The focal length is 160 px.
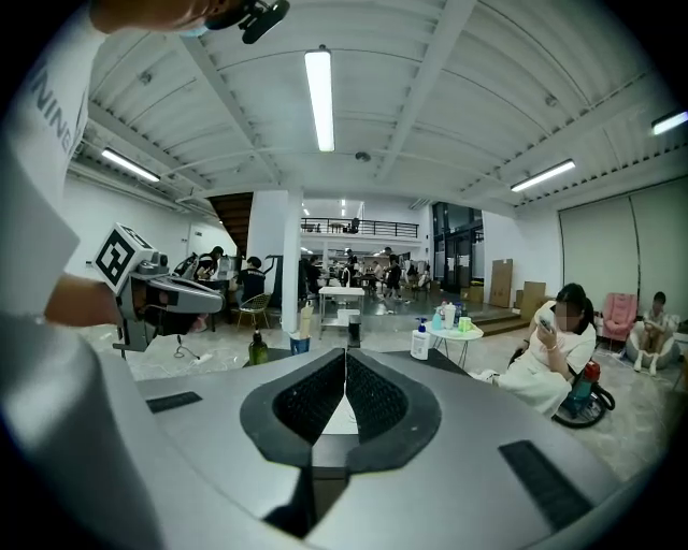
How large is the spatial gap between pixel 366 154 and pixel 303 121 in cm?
87.8

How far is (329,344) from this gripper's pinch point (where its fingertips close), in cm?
240.9

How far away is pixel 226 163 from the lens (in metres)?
2.17

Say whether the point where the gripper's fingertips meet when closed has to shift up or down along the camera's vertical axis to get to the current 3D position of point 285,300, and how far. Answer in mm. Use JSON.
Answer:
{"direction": "down", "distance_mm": 474}

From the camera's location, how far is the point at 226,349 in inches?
68.39

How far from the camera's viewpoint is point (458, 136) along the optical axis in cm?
149.5

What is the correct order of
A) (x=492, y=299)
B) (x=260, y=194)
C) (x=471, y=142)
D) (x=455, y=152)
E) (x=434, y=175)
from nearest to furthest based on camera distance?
(x=471, y=142) → (x=455, y=152) → (x=434, y=175) → (x=260, y=194) → (x=492, y=299)

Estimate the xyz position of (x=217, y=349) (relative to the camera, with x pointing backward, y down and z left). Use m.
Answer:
(-1.694, 1.059, 1.698)

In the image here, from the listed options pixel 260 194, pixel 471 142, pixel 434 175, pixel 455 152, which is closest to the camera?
pixel 471 142

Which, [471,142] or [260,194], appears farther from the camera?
[260,194]

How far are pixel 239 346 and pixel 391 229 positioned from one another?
474.3 cm

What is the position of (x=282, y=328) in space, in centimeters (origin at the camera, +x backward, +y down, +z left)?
(-271.9, 105.1, 114.7)

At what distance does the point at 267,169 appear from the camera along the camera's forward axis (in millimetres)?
2250

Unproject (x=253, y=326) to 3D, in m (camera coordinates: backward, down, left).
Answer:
(-2.640, 1.026, 1.690)

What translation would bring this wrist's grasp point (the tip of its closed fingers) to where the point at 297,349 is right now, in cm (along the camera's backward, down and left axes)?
(-45.7, 24.8, 17.7)

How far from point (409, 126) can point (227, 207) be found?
4197mm

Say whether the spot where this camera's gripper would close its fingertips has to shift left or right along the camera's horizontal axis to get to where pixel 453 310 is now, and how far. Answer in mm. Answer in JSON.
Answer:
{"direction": "right", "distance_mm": 873}

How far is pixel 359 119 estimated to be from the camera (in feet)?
4.96

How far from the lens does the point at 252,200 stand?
3.28 meters

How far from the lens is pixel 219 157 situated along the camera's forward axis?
5.639 feet

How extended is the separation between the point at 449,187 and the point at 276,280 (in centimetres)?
401.3

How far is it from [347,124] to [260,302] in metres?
2.69

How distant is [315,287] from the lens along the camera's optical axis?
12.031 ft

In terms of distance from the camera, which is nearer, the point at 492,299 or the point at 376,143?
the point at 376,143

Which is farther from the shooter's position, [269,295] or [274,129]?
[269,295]

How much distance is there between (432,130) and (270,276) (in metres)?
3.62

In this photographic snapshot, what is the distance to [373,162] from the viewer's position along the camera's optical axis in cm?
238.1
